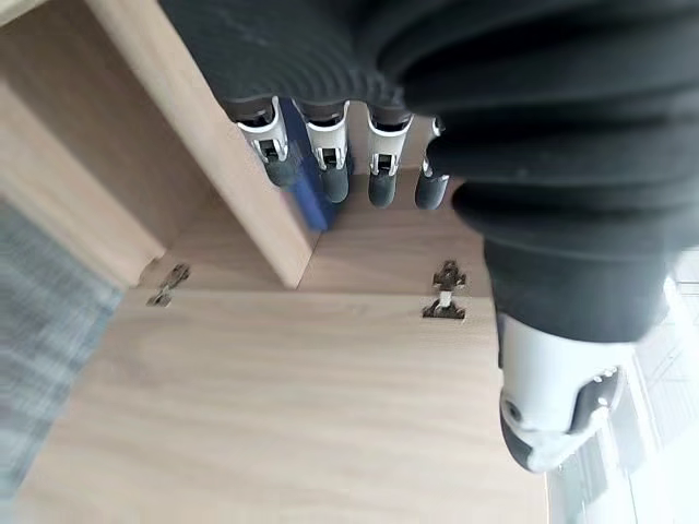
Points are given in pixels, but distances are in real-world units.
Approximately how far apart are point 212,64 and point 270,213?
1.407 feet

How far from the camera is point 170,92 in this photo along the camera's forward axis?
33.9cm

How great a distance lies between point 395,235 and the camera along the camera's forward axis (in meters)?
0.571

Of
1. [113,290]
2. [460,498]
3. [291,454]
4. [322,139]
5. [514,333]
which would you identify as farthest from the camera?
[113,290]

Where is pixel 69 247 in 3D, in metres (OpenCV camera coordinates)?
(-0.504, -0.056, 0.599)

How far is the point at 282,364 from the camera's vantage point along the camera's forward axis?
0.499 m

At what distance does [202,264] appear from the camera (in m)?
0.664

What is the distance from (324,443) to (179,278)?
438 millimetres

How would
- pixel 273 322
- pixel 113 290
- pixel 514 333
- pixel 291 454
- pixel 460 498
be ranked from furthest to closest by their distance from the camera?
1. pixel 113 290
2. pixel 273 322
3. pixel 291 454
4. pixel 460 498
5. pixel 514 333

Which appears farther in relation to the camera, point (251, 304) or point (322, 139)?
point (251, 304)

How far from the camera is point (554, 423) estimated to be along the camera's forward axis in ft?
0.238

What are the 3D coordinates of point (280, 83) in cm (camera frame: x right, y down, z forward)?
(-1.7, -4.4, 7.7)

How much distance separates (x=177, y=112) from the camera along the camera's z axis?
1.139 ft

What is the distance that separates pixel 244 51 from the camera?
69mm

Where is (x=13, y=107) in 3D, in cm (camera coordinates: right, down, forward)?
(-52.7, -26.4, 51.7)

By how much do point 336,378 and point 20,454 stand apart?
1.885ft

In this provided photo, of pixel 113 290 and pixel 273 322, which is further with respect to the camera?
pixel 113 290

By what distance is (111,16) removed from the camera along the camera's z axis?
0.284m

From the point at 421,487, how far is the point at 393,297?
0.790 feet

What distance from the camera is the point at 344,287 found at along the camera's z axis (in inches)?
21.26

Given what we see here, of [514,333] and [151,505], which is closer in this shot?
[514,333]

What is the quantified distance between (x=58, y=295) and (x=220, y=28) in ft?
2.453

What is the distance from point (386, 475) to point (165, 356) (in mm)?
413
